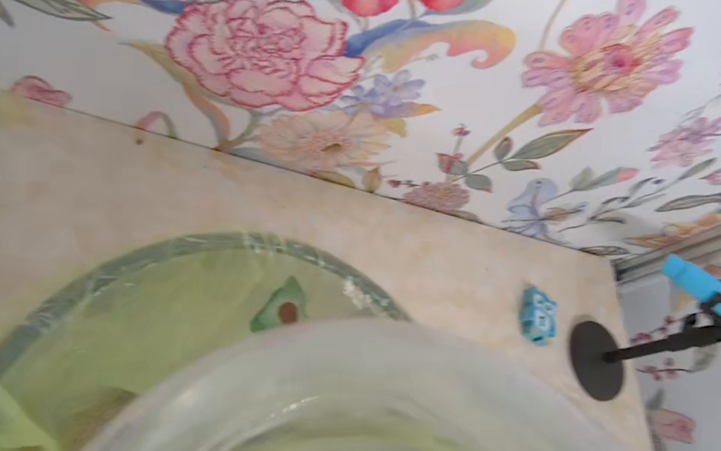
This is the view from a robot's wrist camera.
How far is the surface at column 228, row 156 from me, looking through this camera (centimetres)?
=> 55.2 centimetres or so.
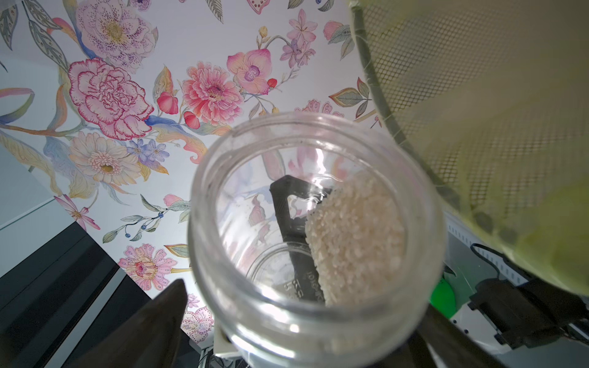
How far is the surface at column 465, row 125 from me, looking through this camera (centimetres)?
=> 14.9 centimetres or so.
